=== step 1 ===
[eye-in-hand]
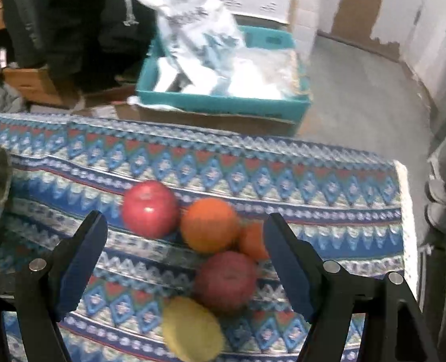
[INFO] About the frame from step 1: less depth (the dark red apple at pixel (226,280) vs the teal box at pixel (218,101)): The dark red apple
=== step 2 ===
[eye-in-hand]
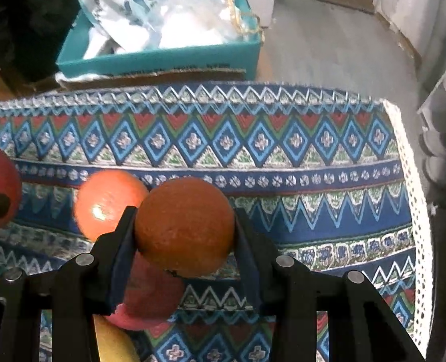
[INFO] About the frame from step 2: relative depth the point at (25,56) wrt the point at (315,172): 183 mm
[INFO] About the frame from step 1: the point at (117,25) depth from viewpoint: 472 mm
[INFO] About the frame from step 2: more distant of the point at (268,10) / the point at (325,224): The point at (268,10)
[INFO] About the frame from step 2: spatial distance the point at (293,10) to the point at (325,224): 1232 mm
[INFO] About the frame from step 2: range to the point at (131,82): 365 mm
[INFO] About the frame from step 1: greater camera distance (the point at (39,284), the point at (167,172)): The point at (167,172)
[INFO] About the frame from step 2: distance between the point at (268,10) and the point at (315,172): 894 mm
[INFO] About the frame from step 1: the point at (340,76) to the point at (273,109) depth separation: 621 mm
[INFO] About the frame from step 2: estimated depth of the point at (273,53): 860 mm
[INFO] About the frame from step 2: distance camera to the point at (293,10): 1019 mm
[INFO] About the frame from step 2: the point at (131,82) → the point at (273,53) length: 692 mm
